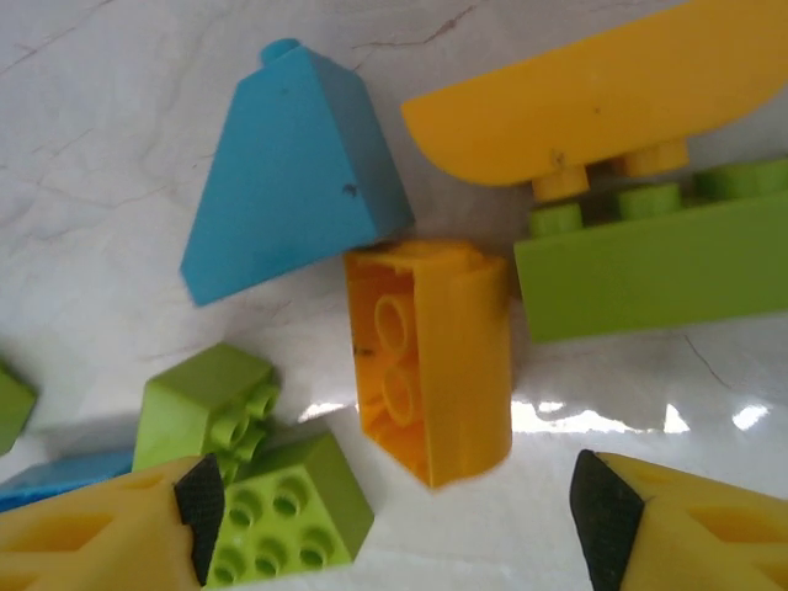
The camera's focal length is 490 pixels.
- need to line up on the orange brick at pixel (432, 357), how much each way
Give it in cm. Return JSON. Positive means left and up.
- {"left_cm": -0.7, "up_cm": 2.2}
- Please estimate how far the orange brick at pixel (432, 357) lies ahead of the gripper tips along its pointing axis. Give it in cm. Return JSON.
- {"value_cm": 1.0}
